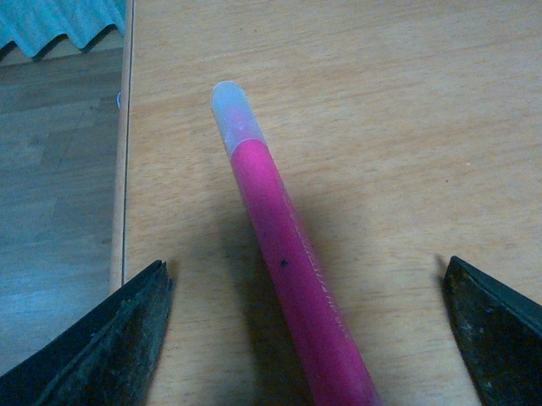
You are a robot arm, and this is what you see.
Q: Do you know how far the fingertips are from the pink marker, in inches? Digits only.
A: 1.2
